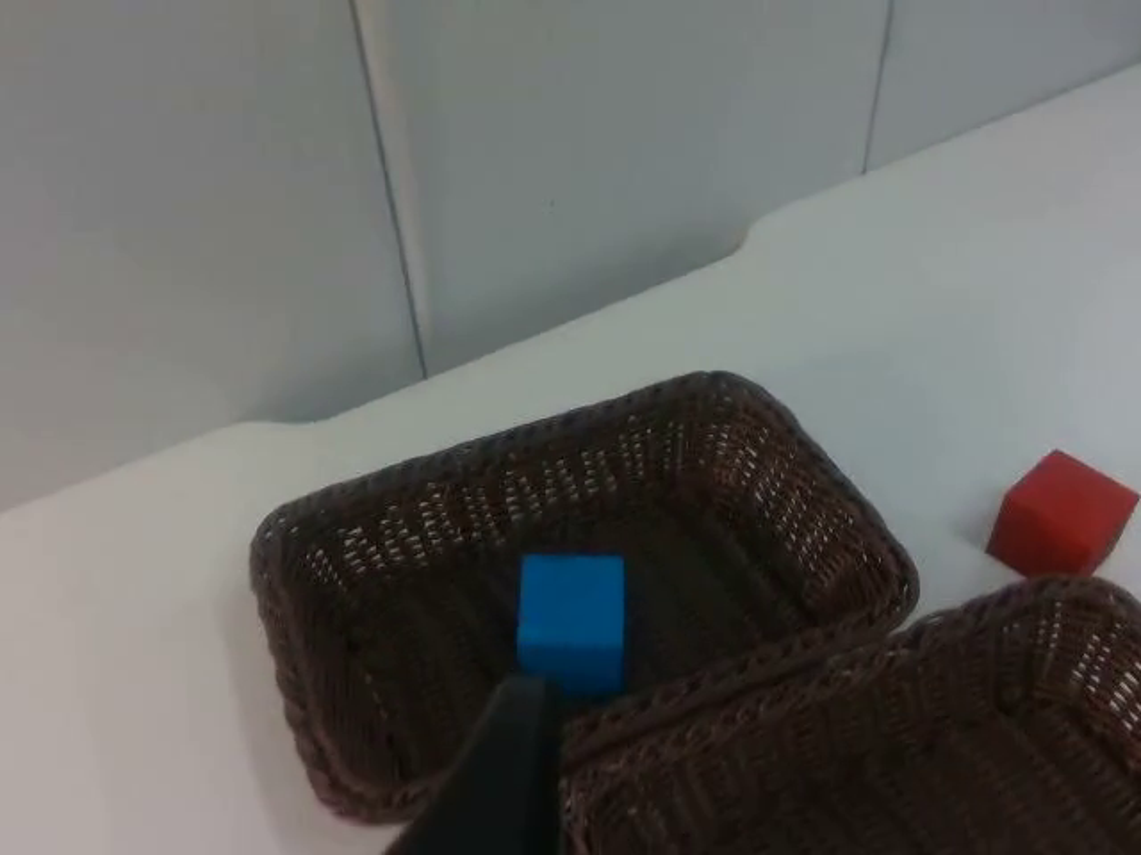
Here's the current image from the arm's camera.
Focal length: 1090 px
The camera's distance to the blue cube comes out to fifty-one centimetres.
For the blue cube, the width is five centimetres.
